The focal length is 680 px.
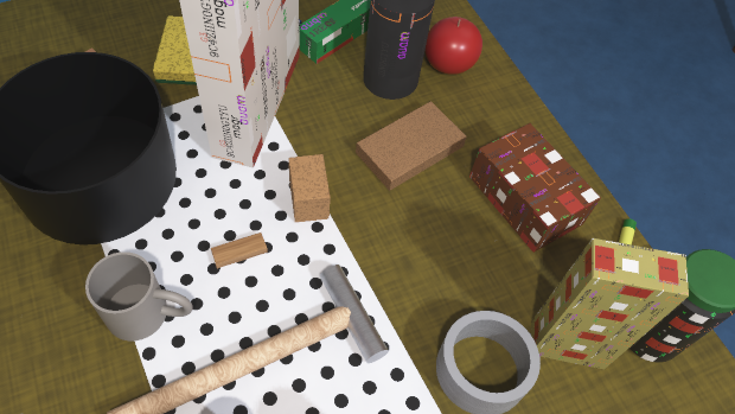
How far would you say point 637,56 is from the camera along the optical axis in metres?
1.950

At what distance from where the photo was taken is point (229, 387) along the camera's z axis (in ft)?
2.288

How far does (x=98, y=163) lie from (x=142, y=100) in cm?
9.8

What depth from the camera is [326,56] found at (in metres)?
0.950

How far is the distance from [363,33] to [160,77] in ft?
0.968

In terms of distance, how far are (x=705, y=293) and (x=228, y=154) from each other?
532 mm

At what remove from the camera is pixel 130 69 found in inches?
30.65

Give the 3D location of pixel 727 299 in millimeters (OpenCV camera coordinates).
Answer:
(317, 82, 634)

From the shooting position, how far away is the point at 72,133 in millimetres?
848

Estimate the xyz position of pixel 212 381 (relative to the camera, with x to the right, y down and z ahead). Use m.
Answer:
(-0.157, 0.177, 0.676)

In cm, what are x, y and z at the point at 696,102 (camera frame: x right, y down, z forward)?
(85.8, -27.4, 187.3)

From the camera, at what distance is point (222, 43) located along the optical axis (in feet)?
2.191

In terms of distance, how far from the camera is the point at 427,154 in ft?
2.781

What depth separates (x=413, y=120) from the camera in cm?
87.5

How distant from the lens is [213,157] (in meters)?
0.845
